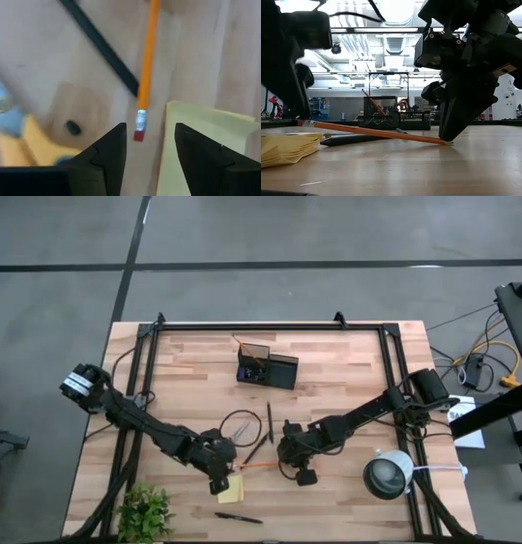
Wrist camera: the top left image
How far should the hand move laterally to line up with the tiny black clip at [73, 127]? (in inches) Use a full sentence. Measured sideways from the fingers, the position of the tiny black clip at [73, 127] is 2.2 inches to the left.
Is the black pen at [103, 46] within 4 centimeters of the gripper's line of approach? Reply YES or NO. NO
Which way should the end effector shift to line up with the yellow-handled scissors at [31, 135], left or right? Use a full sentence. Aligning the TCP with the yellow-handled scissors at [31, 135] requires a shift to the left.
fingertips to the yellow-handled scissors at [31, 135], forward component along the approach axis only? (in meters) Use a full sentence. Counting only the direction the gripper points, the yellow-handled scissors at [31, 135] is ahead of the jaw tips by 0.007 meters.
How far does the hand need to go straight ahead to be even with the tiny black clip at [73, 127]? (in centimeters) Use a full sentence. The forward distance from the fingertips along the gripper's pointing direction to the tiny black clip at [73, 127] is 2.1 centimeters.
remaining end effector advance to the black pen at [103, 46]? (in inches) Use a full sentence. The black pen at [103, 46] lies ahead of the gripper tips, along the gripper axis, by 2.1 inches.
